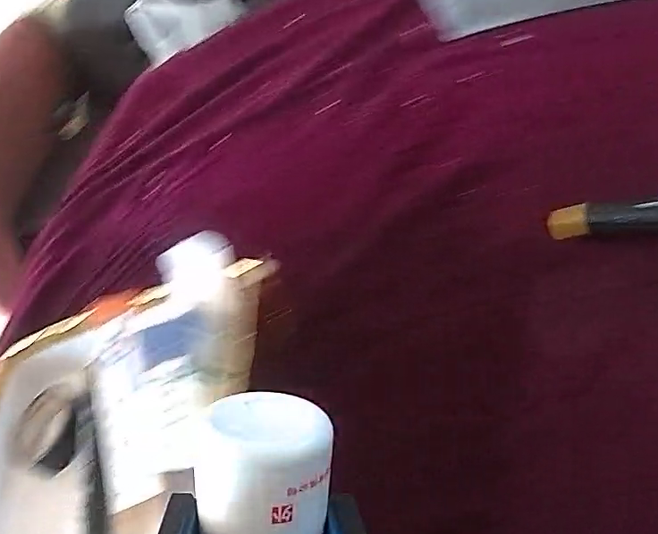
> How much distance lies between the spot at <253, 113> and the spot at <78, 358>, point to point, in inches? Use a full sentence.
The spot at <253, 113> and the spot at <78, 358> are 9.7 inches apart.
> Which is the more faraway one, the spot at <41, 100> or the spot at <253, 113>? Use a full sentence.
Ranking the spot at <41, 100> and the spot at <253, 113> by depth, the farther comes out as the spot at <41, 100>.
> Report the depth value at the spot at <455, 131>. Report lengths in inches. Use a full sentence.
The spot at <455, 131> appears at a camera distance of 12.6 inches.
> Work out how far the spot at <460, 341> is from the camera's viewpoint. Report lengths in inches. Use a full sentence.
The spot at <460, 341> has a depth from the camera of 9.2 inches.
> From where this photo was taken, how far away is the spot at <78, 358>, in inches? Use a full sentence.
From the lens, the spot at <78, 358> is about 13.3 inches away.
> Which one is more in the foreground, the spot at <102, 42> or the spot at <358, 37>? Use a full sentence.
Comparing the spot at <102, 42> and the spot at <358, 37>, the smaller distance from the camera belongs to the spot at <358, 37>.
